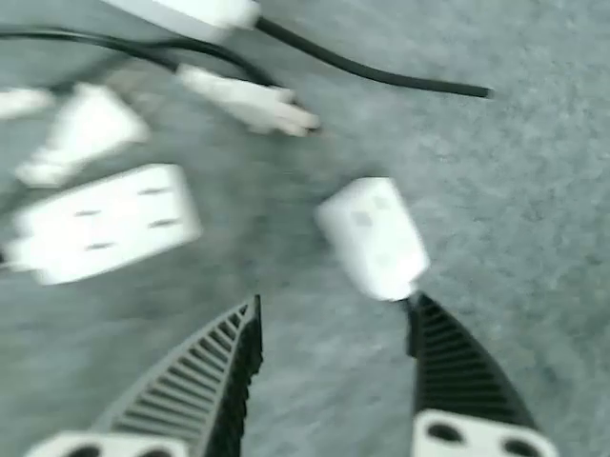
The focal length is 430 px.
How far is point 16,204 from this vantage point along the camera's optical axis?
0.452 ft

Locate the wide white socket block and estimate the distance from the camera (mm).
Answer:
(100,223), 143 mm

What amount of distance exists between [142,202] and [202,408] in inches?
3.29

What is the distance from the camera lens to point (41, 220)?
5.47 inches

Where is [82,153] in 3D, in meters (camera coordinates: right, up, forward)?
(-0.067, 0.023, 0.138)

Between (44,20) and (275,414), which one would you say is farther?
(275,414)

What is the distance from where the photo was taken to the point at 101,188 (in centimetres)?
14.1

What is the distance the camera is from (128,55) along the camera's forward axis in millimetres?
141

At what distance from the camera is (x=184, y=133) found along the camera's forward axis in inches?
5.93

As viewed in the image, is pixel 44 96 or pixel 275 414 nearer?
pixel 44 96

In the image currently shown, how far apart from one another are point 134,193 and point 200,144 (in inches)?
1.11

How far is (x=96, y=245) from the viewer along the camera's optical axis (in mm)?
144

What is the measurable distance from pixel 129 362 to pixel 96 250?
0.044 metres

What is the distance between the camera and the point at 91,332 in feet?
0.504

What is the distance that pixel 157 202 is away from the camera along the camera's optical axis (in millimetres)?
147

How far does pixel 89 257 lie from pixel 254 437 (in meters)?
0.098

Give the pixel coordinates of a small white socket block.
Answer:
[371,237]

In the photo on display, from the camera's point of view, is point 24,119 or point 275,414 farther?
point 275,414

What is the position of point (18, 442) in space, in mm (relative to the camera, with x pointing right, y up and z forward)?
(-98, -77, 152)
